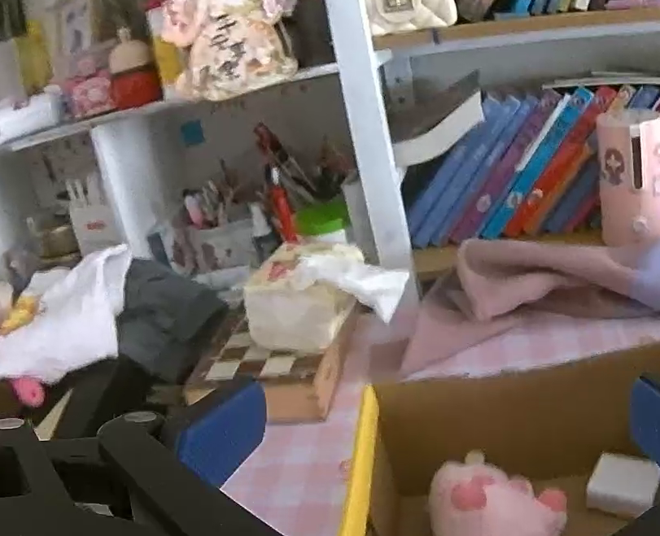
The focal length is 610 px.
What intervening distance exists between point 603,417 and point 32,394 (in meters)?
0.630

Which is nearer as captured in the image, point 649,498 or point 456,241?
point 649,498

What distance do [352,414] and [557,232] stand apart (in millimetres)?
368

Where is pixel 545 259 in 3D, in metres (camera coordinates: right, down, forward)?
(0.228, -0.008, 0.617)

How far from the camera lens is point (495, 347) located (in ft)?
2.037

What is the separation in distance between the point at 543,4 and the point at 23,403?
0.791m

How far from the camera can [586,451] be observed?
40.9 centimetres

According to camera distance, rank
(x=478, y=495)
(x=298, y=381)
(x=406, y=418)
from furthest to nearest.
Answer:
1. (x=298, y=381)
2. (x=406, y=418)
3. (x=478, y=495)

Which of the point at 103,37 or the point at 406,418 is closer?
the point at 406,418

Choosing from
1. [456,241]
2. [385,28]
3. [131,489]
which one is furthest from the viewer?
[456,241]

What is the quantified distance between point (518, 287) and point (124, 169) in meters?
0.600

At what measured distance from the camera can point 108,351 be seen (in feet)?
2.293

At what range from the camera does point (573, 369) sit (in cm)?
38.5

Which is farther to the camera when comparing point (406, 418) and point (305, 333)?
point (305, 333)

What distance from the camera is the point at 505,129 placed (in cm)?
71.4

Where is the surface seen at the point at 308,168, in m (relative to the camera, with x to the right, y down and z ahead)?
(-0.034, -0.149, 0.913)

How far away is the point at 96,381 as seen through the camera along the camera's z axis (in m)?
0.677

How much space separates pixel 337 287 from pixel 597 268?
0.271 m

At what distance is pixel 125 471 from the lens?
84 millimetres

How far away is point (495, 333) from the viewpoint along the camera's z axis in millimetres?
634

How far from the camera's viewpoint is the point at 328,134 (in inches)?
36.78

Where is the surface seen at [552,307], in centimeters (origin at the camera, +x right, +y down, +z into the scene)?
(24.7, 4.6, 64.7)

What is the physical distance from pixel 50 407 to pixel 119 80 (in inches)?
16.96
